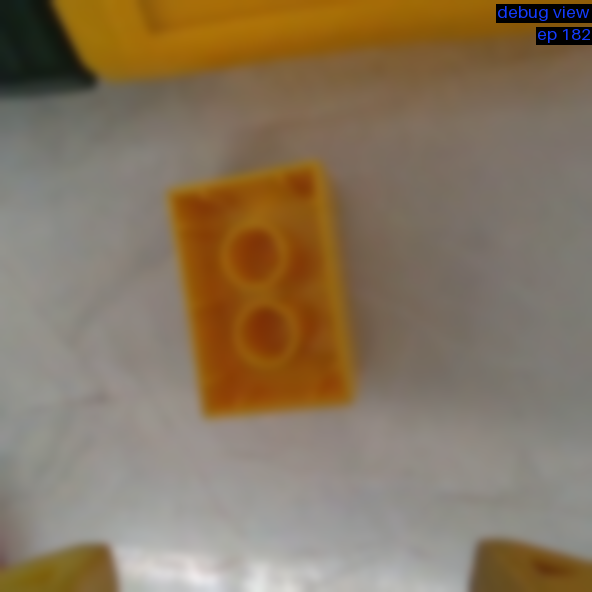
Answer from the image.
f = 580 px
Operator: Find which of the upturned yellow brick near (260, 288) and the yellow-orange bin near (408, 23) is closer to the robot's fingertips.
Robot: The upturned yellow brick
